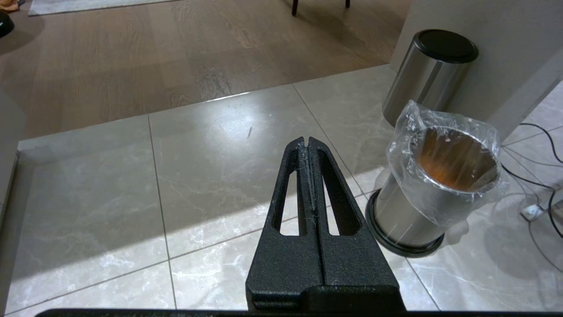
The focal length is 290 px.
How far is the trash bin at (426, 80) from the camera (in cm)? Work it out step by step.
Real span ≈ 19.8 cm
Endpoints: (401, 64), (451, 95)
Span in the image = √((451 − 401)² + (95 − 64)²) = 59 px
Depth = focal length × real span ÷ span in the image = 290 × 19.8 ÷ 59 = 97.3 cm
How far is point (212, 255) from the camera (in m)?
0.78
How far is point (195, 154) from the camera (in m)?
1.00
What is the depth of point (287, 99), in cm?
122.6
